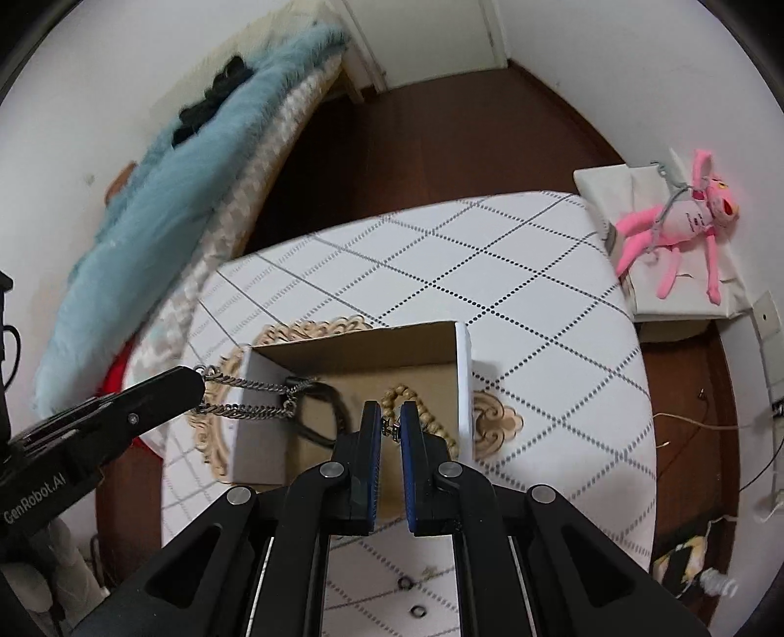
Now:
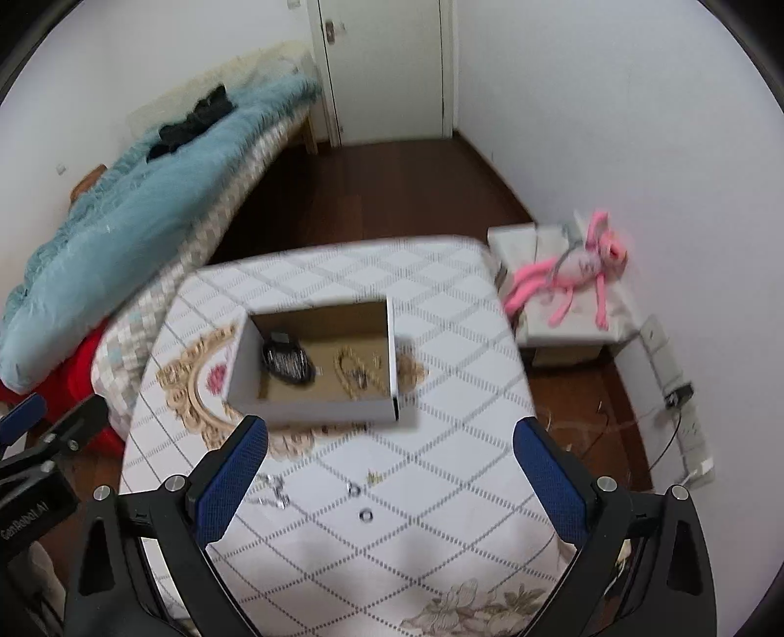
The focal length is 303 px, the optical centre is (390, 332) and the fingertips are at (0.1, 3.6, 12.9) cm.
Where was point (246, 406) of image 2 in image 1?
[262, 477]
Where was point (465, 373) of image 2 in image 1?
[575, 425]
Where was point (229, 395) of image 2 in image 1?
[235, 469]
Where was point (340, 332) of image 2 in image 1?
[391, 362]
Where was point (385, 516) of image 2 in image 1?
[442, 614]
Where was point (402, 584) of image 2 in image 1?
out of view
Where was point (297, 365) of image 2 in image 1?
[330, 415]
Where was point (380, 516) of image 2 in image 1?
[435, 613]
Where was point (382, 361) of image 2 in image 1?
[453, 406]
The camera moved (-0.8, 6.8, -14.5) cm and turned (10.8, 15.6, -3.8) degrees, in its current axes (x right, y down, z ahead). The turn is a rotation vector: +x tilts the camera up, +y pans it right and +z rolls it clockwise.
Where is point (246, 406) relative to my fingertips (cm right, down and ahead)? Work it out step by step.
Match in image 1: (262, 477)
Lens distortion: too large to triangulate
Depth by eye ≈ 28.0 cm
Right of the camera ≈ -14.8 cm
Down from the camera ≈ 7.6 cm
Offset = (right, down, depth) - fingertips = (-14.8, 7.6, 28.0) - (0.1, 3.6, 12.9) = (-14.9, 4.0, 15.1) cm
Is that point where the fingertips would close? no
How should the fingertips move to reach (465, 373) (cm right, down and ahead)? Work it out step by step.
Match in image 1: (575, 425)
Lens distortion: too large to triangulate
Depth by eye ≈ 35.2 cm
Right of the camera ≈ 9.0 cm
Down from the camera ≈ 4.9 cm
Offset = (right, down, depth) - fingertips = (9.0, 4.9, 35.2) - (0.1, 3.6, 12.9) = (8.9, 1.3, 22.3) cm
Is that point where the fingertips would close? no
